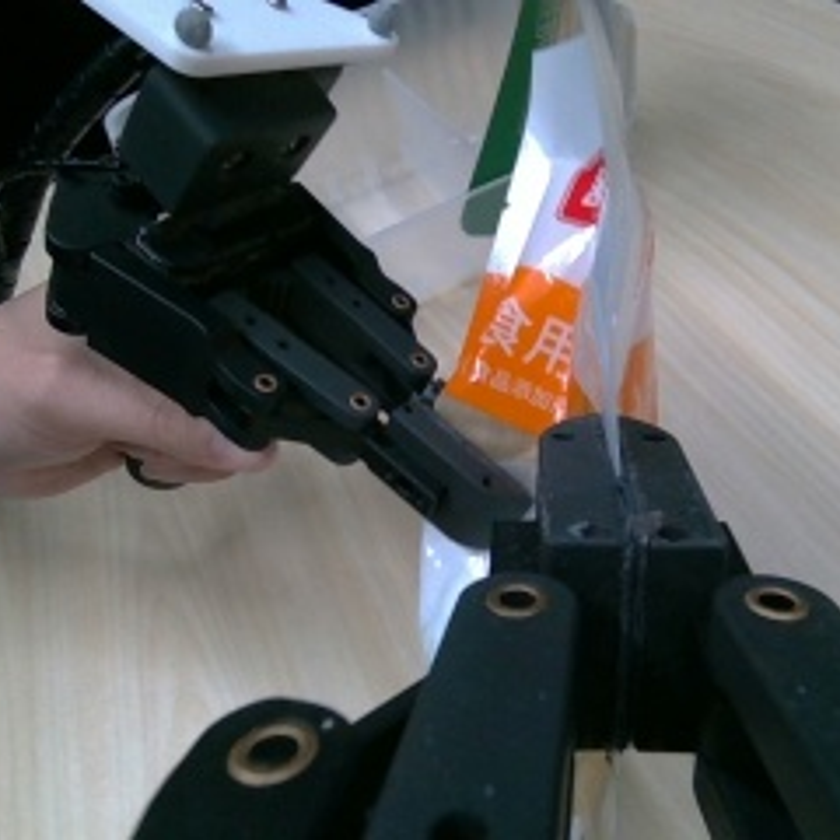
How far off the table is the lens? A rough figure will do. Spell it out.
two hundred thirty-one millimetres
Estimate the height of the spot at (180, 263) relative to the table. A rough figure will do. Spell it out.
one hundred thirty-six millimetres
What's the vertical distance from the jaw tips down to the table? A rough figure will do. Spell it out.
one hundred forty-four millimetres
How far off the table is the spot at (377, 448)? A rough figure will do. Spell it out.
ninety millimetres
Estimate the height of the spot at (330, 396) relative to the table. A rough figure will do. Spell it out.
one hundred five millimetres
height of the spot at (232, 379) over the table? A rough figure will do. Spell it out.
one hundred sixteen millimetres
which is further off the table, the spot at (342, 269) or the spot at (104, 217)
the spot at (104, 217)
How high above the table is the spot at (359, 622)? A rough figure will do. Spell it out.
zero millimetres
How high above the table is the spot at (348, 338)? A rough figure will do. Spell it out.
ninety-seven millimetres
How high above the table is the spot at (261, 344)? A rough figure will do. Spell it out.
one hundred seventeen millimetres
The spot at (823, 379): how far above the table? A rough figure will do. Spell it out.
zero millimetres
